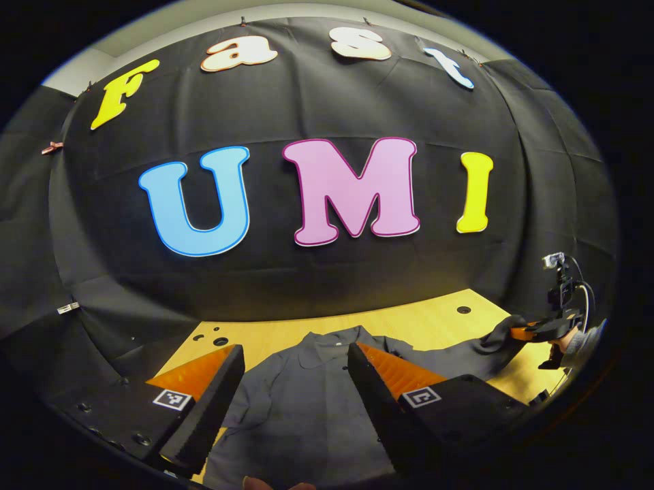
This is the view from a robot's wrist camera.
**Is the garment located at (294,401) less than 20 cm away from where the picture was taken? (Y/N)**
N

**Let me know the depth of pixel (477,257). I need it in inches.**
27.1

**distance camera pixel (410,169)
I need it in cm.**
54.6

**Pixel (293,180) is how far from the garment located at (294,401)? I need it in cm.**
61.4

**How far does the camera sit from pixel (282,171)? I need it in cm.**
52.1

